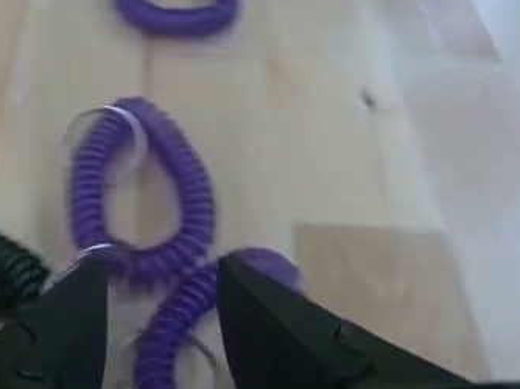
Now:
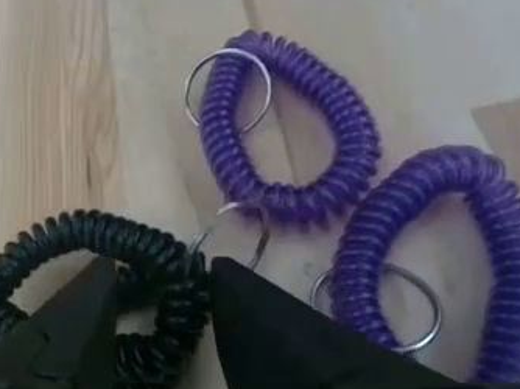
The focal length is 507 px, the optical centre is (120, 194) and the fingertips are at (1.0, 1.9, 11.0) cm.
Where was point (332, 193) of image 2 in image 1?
[164, 262]
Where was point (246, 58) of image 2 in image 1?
[127, 120]
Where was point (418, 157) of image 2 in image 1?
[241, 252]
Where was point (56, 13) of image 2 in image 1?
out of view
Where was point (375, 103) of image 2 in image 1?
[222, 195]
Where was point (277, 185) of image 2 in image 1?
[122, 242]
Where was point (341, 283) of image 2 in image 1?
[148, 345]
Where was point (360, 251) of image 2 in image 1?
[172, 319]
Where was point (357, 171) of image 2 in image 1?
[190, 249]
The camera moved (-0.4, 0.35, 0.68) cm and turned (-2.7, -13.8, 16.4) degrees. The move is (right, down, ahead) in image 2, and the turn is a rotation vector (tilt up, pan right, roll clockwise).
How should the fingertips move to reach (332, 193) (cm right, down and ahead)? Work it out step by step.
In image 1: (164, 262)
Lens distortion: small
Without the rotation = (164, 262) rotated by (2.7, 13.8, -16.4) degrees = (305, 207)
Shift in x = 305 − 332 = -27 px
Pixels from centre = 305 − 120 = 185 px
Depth = (focal length × move right − pixels from centre × move ahead) ÷ shift = (507 × (-0.4) − 185 × 0.68) ÷ (-27) = (-202.8 − 125.8) ÷ (-27) = -328.6 ÷ (-27) = 12.2 cm
Right of the camera = (x − centre x) × depth ÷ focal length = (332 − 120) × 12.2 ÷ 507 = 5.1 cm
Down from the camera = (y − centre y) × depth ÷ focal length = (193 − 194) × 12.2 ÷ 507 = 0.0 cm
From the fingertips = (right, down, depth) − fingertips = (5.1, 0.0, 12.2) − (1.0, 1.9, 11.0) = (4.1, -1.9, 1.2) cm
Between the fingers? no
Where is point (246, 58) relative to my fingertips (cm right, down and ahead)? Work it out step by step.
In image 1: (127, 120)
Lens distortion: small
Without the rotation = (127, 120) rotated by (2.7, 13.8, -16.4) degrees = (225, 76)
Shift in x = 225 − 246 = -21 px
Pixels from centre = 225 − 120 = 105 px
Depth = (focal length × move right − pixels from centre × move ahead) ÷ shift = (507 × (-0.4) − 105 × 0.68) ÷ (-21) = (-202.8 − 71.4) ÷ (-21) = -274.2 ÷ (-21) = 13.1 cm
Right of the camera = (x − centre x) × depth ÷ focal length = (246 − 120) × 13.1 ÷ 507 = 3.3 cm
Down from the camera = (y − centre y) × depth ÷ focal length = (58 − 194) × 13.1 ÷ 507 = -3.5 cm
From the fingertips = (right, down, depth) − fingertips = (3.3, -3.5, 13.1) − (1.0, 1.9, 11.0) = (2.3, -5.4, 2.1) cm
Between the fingers? no
